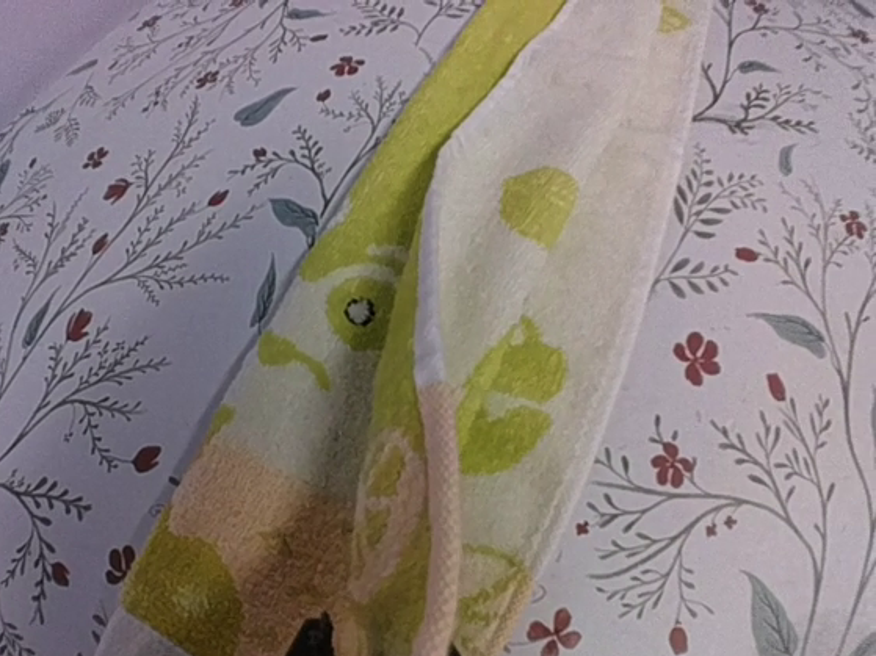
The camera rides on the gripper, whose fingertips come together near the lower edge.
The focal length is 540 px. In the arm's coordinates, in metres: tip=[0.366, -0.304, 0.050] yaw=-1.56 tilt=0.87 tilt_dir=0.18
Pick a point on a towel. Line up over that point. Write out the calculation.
Towel: at (502, 332)
Going straight down, the gripper lands at: (406, 622)
Offset right in the picture ≈ 0.031 m
Offset up in the picture ≈ 0.082 m
Picture right, in the arm's axes = (cos(yaw), sin(yaw)) = (cos(-1.56), sin(-1.56)) = (0.011, -1.000)
Picture up, in the arm's axes = (-sin(yaw), cos(yaw)) = (1.000, 0.011)
Move = offset right × picture right + offset up × picture up = 0.031 × (0.011, -1.000) + 0.082 × (1.000, 0.011) = (0.082, -0.030) m
New position = tip + move = (0.366, -0.304) + (0.082, -0.030) = (0.448, -0.334) m
Distance to move = √(0.082² + (-0.030)²) = 0.087 m
Lined up before the move (within 0.02 m)? 0.087 ≥ 0.02, so no
